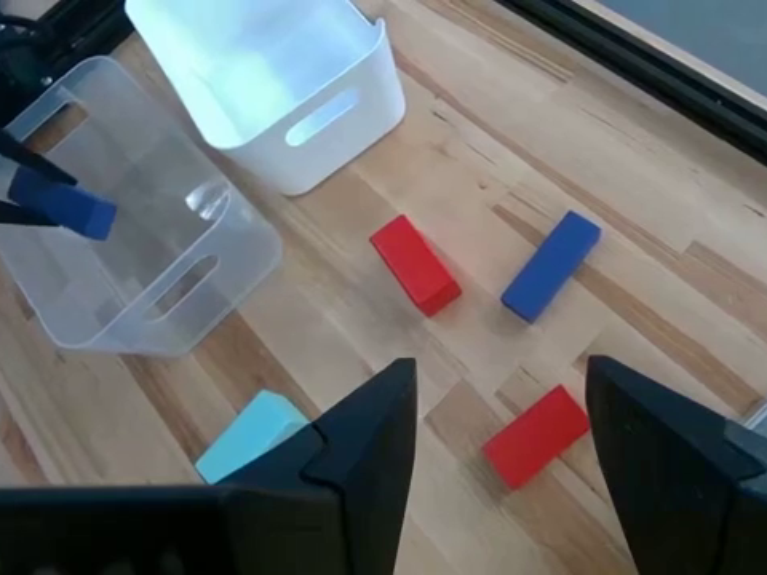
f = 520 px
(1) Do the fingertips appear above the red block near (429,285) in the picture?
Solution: No.
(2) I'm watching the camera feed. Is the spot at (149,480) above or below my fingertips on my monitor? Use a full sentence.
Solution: The spot at (149,480) appears below the fingertips in the photo.
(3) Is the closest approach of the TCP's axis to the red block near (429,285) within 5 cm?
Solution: No
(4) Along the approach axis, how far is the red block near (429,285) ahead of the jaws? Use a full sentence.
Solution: Moving straight along its axis, the tool tip reaches the level of the red block near (429,285) after 21.0 cm.
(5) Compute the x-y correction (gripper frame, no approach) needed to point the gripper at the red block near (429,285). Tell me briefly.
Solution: Shift 3.0 cm to the left and 5.6 cm down.
